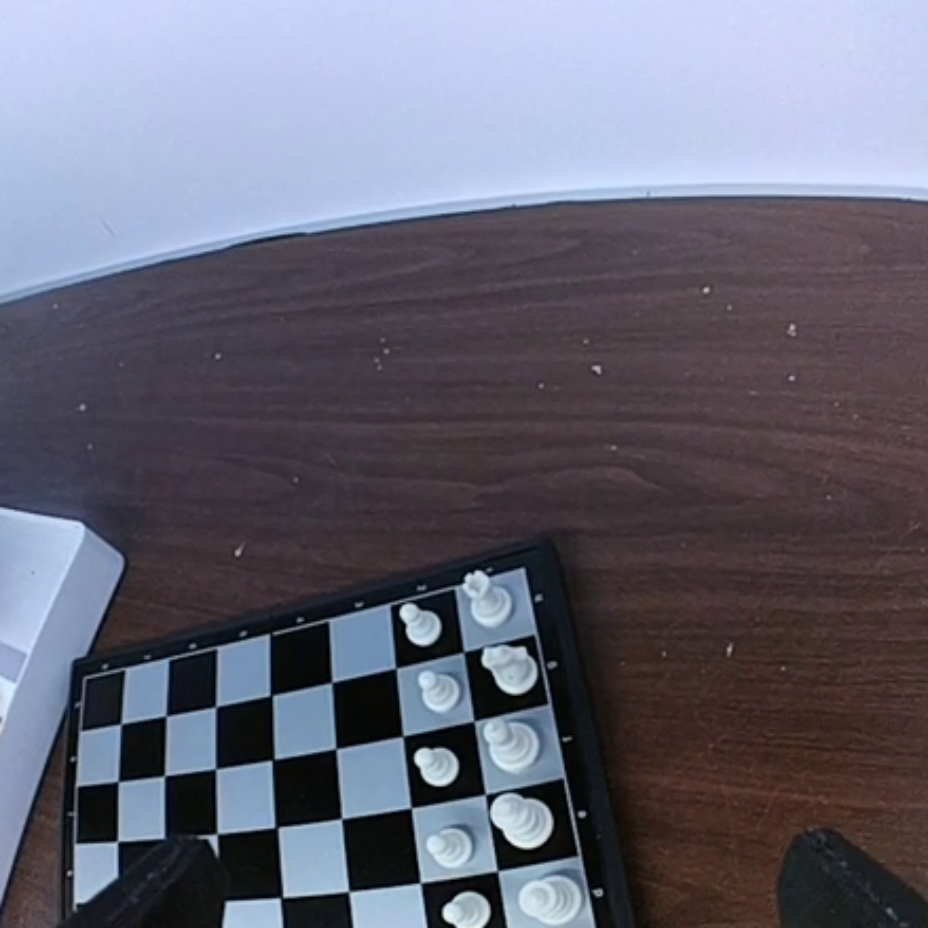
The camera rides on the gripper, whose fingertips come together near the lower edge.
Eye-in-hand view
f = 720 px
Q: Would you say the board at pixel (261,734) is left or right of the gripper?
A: For the board at pixel (261,734), it's left.
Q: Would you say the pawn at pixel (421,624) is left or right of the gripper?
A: For the pawn at pixel (421,624), it's left.
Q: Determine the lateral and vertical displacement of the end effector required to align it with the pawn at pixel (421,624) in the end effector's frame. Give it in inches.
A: Go 1.3 in left and 3.3 in down.
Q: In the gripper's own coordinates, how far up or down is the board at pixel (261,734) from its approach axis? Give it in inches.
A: Shift 5.3 in down.
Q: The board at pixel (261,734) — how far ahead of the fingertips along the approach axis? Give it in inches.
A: Approximately 6.9 in.
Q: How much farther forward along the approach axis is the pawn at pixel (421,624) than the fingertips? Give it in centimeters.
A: Something like 19.5 cm.
